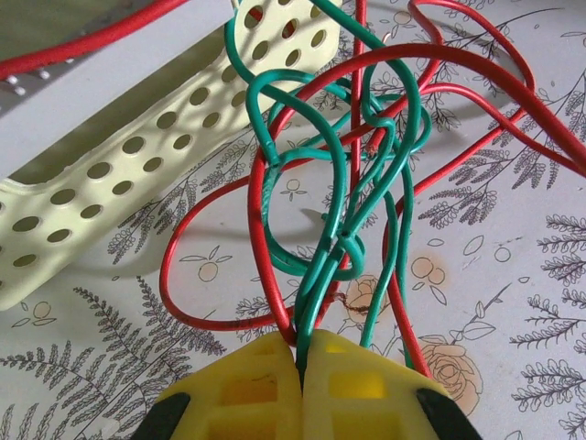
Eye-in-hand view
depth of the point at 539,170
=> Approx. 0.150 meters.
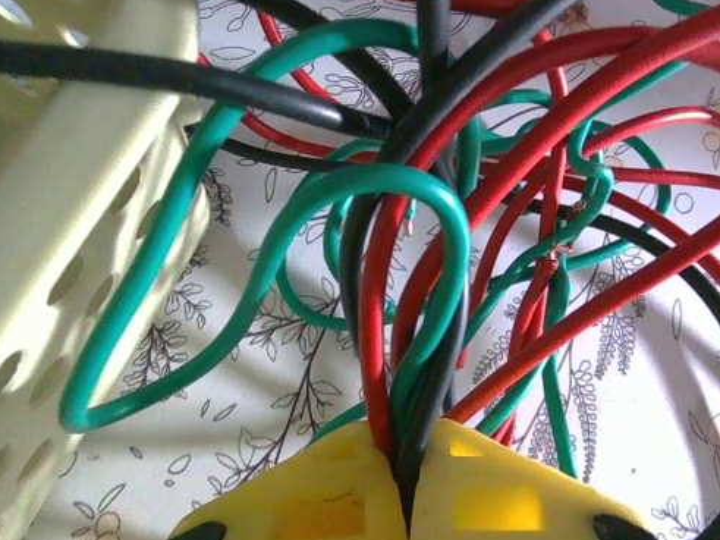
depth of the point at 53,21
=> Approx. 0.086 meters.
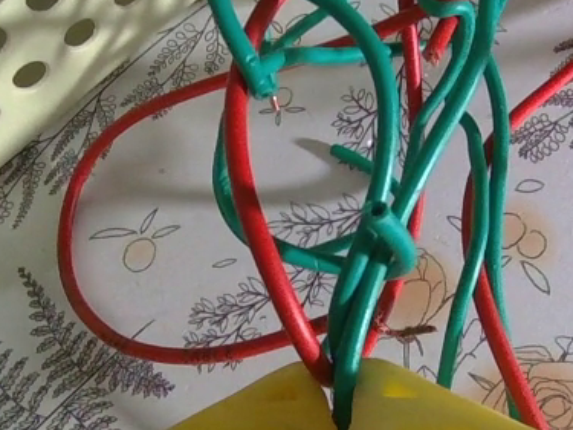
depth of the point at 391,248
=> Approx. 0.080 meters.
